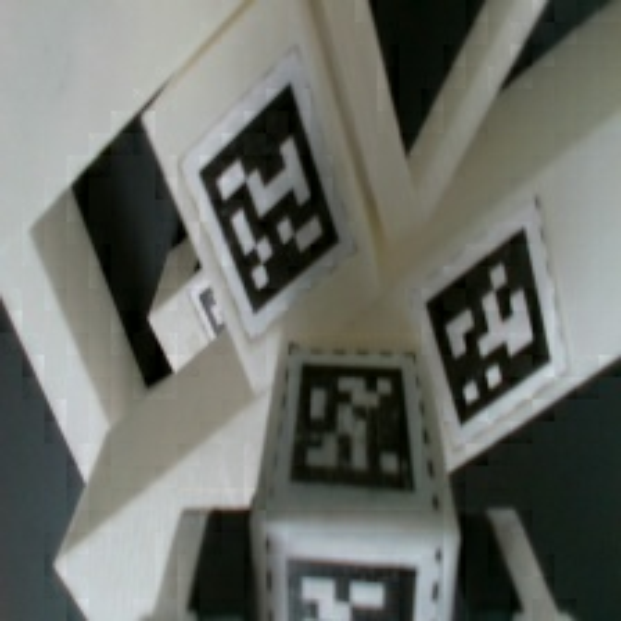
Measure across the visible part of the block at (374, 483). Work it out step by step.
Real size ≈ 2.8 cm
Edge pixels: (261, 483), (447, 483)
Apparent size = 447 - 261 = 186 px
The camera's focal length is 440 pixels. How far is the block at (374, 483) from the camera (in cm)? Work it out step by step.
Distance from the camera = focal length × real size / apparent size = 440 × 2.8 / 186 = 6.6 cm
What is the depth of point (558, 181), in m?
0.085
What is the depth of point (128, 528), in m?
0.113
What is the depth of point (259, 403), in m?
0.100
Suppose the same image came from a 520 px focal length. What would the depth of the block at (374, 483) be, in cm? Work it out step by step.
Distance from the camera = focal length × real size / apparent size = 520 × 2.8 / 186 = 7.8 cm
